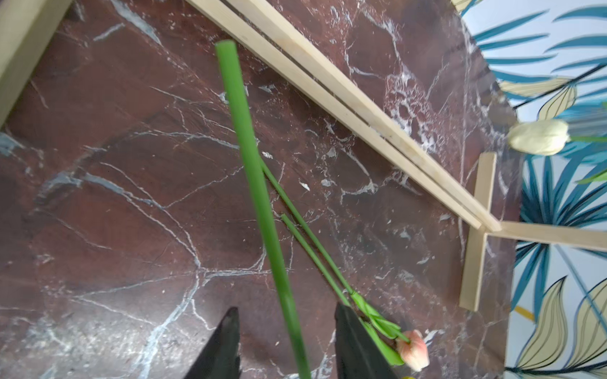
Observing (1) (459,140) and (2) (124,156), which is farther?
(1) (459,140)

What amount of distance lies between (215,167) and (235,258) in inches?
2.86

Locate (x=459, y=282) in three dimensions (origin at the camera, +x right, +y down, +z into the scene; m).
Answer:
(0.267, 0.150, 0.445)

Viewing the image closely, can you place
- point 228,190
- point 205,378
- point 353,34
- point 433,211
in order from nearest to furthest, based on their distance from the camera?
point 205,378, point 228,190, point 353,34, point 433,211

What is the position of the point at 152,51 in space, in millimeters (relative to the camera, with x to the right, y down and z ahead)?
(-107, -92, 163)

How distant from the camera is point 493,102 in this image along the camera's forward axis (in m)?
0.547

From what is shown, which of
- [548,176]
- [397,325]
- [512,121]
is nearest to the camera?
[397,325]

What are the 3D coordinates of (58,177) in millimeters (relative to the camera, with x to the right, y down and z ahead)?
(-146, -7, 135)

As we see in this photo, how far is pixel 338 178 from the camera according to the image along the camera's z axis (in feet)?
0.891

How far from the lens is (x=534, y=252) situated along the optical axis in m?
0.639

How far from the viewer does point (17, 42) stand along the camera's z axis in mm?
108

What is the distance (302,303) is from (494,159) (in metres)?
0.461

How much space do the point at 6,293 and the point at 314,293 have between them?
8.61 inches

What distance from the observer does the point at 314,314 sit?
25.2 cm

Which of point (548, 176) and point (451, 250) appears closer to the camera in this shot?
point (451, 250)

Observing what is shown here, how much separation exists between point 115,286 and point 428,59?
46.6 cm

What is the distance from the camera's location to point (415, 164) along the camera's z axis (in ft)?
1.010

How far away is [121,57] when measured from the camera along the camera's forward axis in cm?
15.2

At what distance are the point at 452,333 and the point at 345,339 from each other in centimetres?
44.5

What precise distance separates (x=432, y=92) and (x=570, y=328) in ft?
1.874

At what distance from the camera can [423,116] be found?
378mm

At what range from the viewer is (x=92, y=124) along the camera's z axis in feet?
0.472

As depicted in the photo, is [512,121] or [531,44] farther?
[512,121]
